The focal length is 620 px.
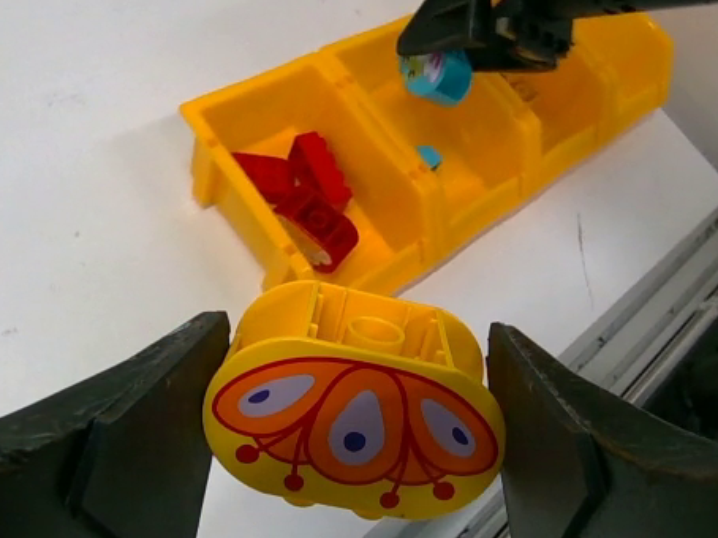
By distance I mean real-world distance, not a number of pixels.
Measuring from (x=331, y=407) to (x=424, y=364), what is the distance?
20mm

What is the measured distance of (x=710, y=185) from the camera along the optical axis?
0.667 m

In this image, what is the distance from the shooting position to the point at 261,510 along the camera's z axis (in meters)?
0.398

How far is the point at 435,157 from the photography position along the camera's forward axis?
1.697ft

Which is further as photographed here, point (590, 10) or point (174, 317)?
point (174, 317)

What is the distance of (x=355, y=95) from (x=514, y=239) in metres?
0.198

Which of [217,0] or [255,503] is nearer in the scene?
[255,503]

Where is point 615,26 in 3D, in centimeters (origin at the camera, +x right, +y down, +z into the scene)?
(26.7, -25.2, 62.9)

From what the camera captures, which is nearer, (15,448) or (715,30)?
(15,448)

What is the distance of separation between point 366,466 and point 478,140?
0.450m

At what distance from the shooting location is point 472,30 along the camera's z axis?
0.379m

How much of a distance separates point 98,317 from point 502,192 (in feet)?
1.043

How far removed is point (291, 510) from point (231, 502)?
0.039m

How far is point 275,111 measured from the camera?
47.8cm

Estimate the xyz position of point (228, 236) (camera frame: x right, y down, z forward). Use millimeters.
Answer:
(-97, -24, 466)

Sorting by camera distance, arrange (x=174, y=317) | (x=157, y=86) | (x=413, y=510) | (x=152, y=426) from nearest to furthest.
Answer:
(x=152, y=426)
(x=413, y=510)
(x=174, y=317)
(x=157, y=86)

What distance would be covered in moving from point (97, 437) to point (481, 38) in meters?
0.360

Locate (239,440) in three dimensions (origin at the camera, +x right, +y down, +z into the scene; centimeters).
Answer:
(-2.4, 3.5, 12.6)

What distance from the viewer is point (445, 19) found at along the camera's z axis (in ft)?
1.307

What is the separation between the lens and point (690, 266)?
0.617m

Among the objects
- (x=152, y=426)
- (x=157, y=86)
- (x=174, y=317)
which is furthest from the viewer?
(x=157, y=86)

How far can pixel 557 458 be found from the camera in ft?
0.294

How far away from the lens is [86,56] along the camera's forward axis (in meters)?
0.493
